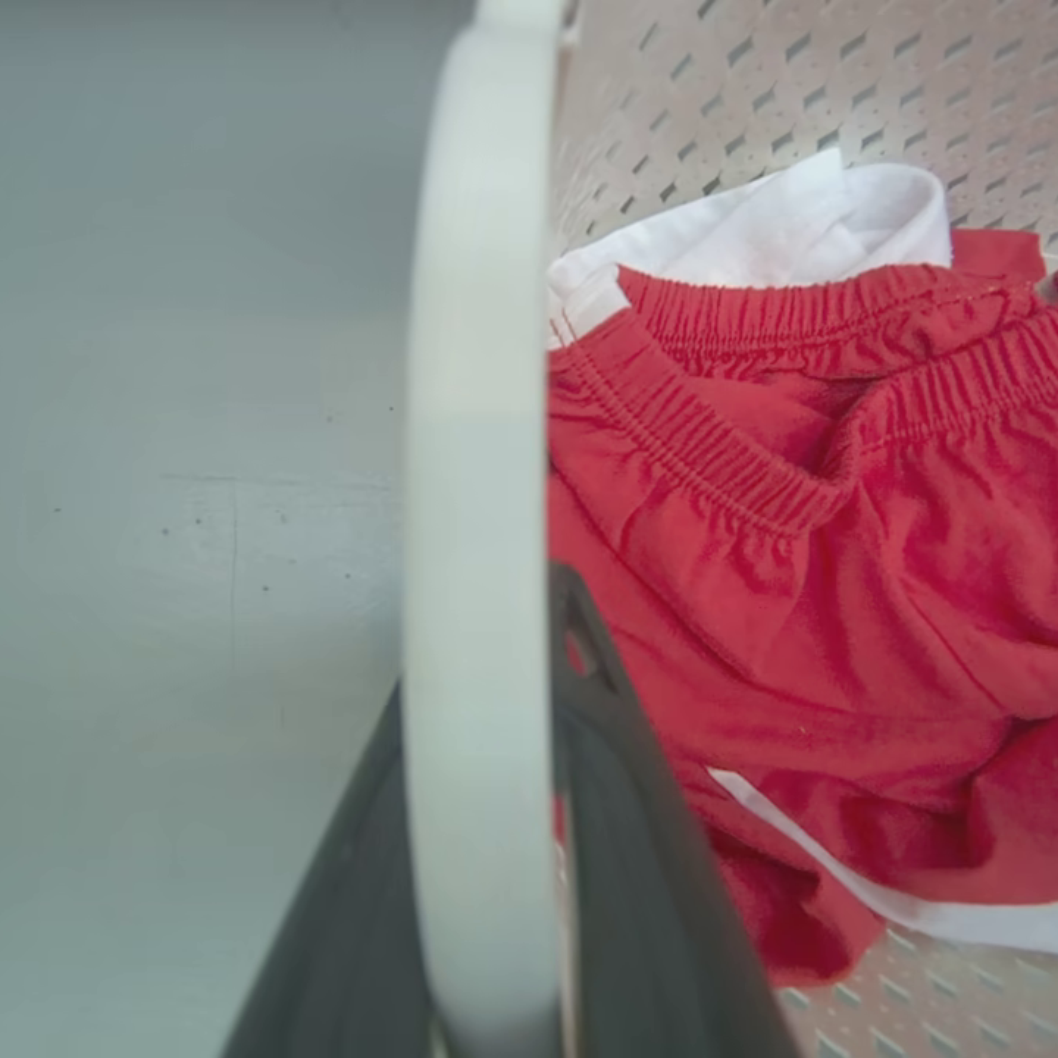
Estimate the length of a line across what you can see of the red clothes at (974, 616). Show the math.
Actual size ≈ 18.8 cm
Edges: (970, 942), (980, 229)
Size in the image = √((980 - 970)² + (942 - 229)²) = 713 px
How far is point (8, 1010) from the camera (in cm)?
19.8
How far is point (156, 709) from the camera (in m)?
0.204
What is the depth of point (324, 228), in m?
0.211
